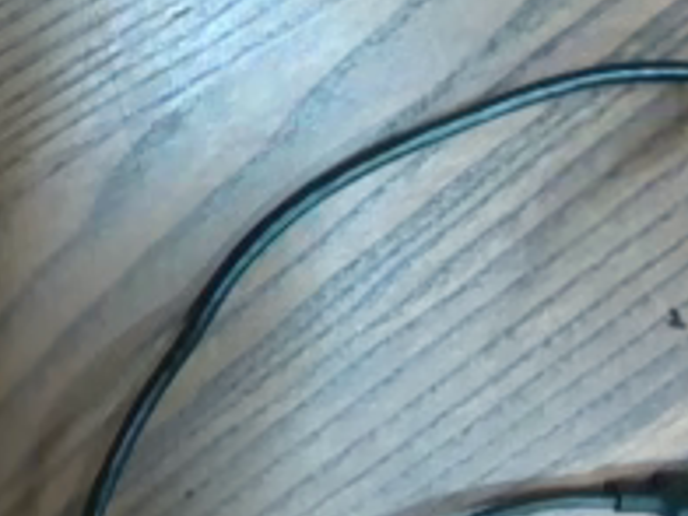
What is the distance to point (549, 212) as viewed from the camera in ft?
0.897

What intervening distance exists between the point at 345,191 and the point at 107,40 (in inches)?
2.49

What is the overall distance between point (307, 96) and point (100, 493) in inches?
4.01

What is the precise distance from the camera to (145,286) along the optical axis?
0.256 meters

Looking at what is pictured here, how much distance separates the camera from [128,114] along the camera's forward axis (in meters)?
0.249

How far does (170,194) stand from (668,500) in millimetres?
137

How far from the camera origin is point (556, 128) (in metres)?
0.271

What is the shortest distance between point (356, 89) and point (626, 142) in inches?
2.46

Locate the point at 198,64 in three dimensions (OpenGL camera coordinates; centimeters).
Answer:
(-3.3, 4.3, -25.1)

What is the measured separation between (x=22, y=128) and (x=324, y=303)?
0.079 metres

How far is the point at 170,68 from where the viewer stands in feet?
0.820

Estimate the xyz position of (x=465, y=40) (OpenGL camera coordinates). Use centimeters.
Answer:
(2.5, 4.8, -26.3)

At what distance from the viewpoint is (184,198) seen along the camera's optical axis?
0.255m

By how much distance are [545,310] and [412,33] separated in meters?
0.071

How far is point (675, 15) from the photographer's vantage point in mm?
273

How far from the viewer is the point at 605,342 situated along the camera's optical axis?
0.281 m

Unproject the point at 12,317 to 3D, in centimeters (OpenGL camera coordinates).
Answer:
(-7.5, -1.4, -25.1)

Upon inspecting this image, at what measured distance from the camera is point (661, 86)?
10.81 inches
